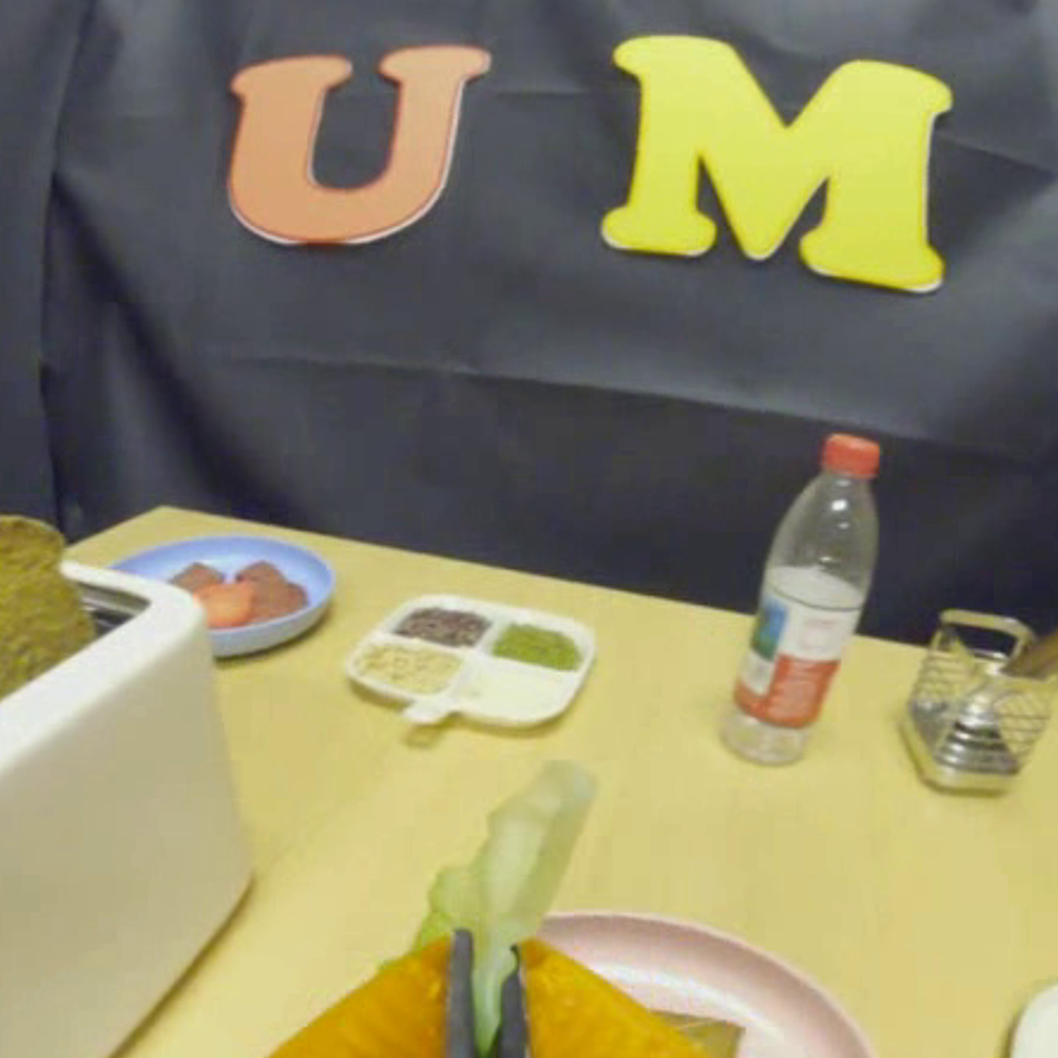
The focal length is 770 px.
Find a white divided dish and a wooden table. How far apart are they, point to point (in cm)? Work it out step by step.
White divided dish: pixel (477, 663), depth: about 54.3 cm
Wooden table: pixel (880, 849), depth: about 39.8 cm
Gap across the image: about 27.1 cm
Depth gap = 54.3 - 39.8 = 14.5 cm
Distance = sqrt(gap across the image^2 + depth gap^2) = sqrt(27.1^2 + 14.5^2) = 30.7 cm
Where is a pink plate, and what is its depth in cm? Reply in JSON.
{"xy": [763, 992], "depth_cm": 26.6}
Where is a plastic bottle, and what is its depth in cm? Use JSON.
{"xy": [806, 611], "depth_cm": 42.9}
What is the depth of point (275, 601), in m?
0.587
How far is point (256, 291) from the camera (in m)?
0.783
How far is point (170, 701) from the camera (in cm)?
23.7
